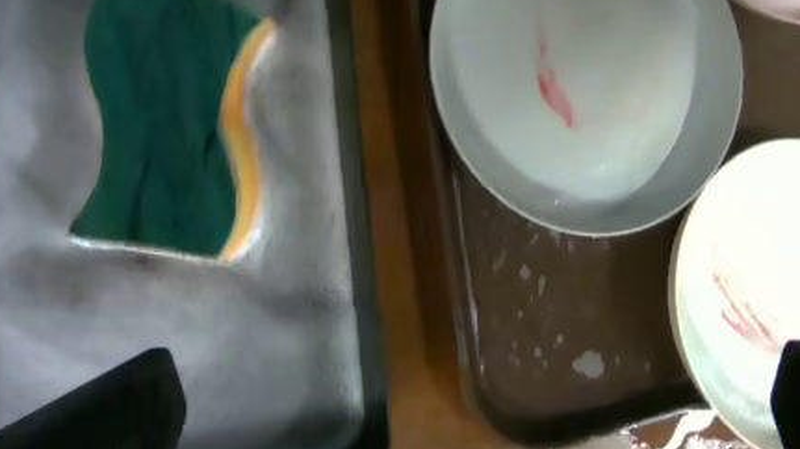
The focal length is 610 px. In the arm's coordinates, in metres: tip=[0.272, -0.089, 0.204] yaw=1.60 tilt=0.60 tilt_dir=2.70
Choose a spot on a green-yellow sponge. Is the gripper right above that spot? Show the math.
Green-yellow sponge: at (175, 110)
Going straight down, the gripper lands at: (355, 261)
Error right in the image ≈ -0.079 m
Error up in the image ≈ 0.067 m
Image right, in the arm's axes = (cos(yaw), sin(yaw)) = (cos(1.60), sin(1.60)) = (-0.029, 1.000)
Image up, in the arm's axes = (-sin(yaw), cos(yaw)) = (-1.000, -0.029)
Move = error right × image right + error up × image up = -0.079 × (-0.029, 1.000) + 0.067 × (-1.000, -0.029) = (-0.065, -0.081) m
New position = tip + move = (0.272, -0.089) + (-0.065, -0.081) = (0.207, -0.170) m
Length of the move = √((-0.065)² + (-0.081)²) = 0.104 m
Lined up (within 0.02 m)? 0.104 ≥ 0.02, so no
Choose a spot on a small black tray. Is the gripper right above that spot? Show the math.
Small black tray: at (355, 203)
Going straight down, the gripper lands at: (355, 261)
Error right in the image ≈ 0.000 m
Error up in the image ≈ 0.029 m
Image right, in the arm's axes = (cos(yaw), sin(yaw)) = (cos(1.60), sin(1.60)) = (-0.029, 1.000)
Image up, in the arm's axes = (-sin(yaw), cos(yaw)) = (-1.000, -0.029)
Move = error right × image right + error up × image up = 0.000 × (-0.029, 1.000) + 0.029 × (-1.000, -0.029) = (-0.029, -0.001) m
New position = tip + move = (0.272, -0.089) + (-0.029, -0.001) = (0.243, -0.090) m
Length of the move = √((-0.029)² + (-0.001)²) = 0.029 m
Lined up (within 0.02 m)? 0.029 ≥ 0.02, so no
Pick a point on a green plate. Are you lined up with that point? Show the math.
Green plate: at (583, 65)
Going straight down, the gripper lands at: (355, 261)
Error right in the image ≈ 0.125 m
Error up in the image ≈ 0.107 m
Image right, in the arm's axes = (cos(yaw), sin(yaw)) = (cos(1.60), sin(1.60)) = (-0.029, 1.000)
Image up, in the arm's axes = (-sin(yaw), cos(yaw)) = (-1.000, -0.029)
Move = error right × image right + error up × image up = 0.125 × (-0.029, 1.000) + 0.107 × (-1.000, -0.029) = (-0.111, 0.122) m
New position = tip + move = (0.272, -0.089) + (-0.111, 0.122) = (0.161, 0.033) m
Length of the move = √((-0.111)² + 0.122²) = 0.165 m
Lined up (within 0.02 m)? 0.165 ≥ 0.02, so no
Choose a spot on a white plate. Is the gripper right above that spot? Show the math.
White plate: at (795, 294)
Going straight down, the gripper lands at: (355, 261)
Error right in the image ≈ 0.270 m
Error up in the image ≈ -0.026 m
Image right, in the arm's axes = (cos(yaw), sin(yaw)) = (cos(1.60), sin(1.60)) = (-0.029, 1.000)
Image up, in the arm's axes = (-sin(yaw), cos(yaw)) = (-1.000, -0.029)
Move = error right × image right + error up × image up = 0.270 × (-0.029, 1.000) + (-0.026) × (-1.000, -0.029) = (0.018, 0.271) m
New position = tip + move = (0.272, -0.089) + (0.018, 0.271) = (0.290, 0.182) m
Length of the move = √(0.018² + 0.271²) = 0.272 m
Lined up (within 0.02 m)? 0.272 ≥ 0.02, so no
